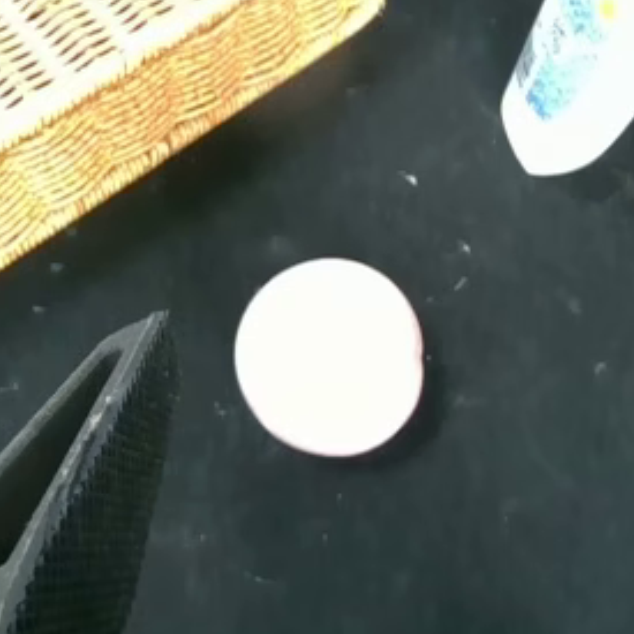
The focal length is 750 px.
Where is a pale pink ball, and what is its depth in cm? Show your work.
Location: (330, 356)
Edge pixels: (328, 259), (328, 457)
Size in pixels = 457 - 259 = 198 px
Actual size: about 6.8 cm
Distance from the camera = focal length * actual size / size in pixels = 750 * 6.8 / 198 = 25.8 cm
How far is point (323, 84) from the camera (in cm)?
32.3
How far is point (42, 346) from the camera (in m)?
0.28
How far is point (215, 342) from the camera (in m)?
0.28
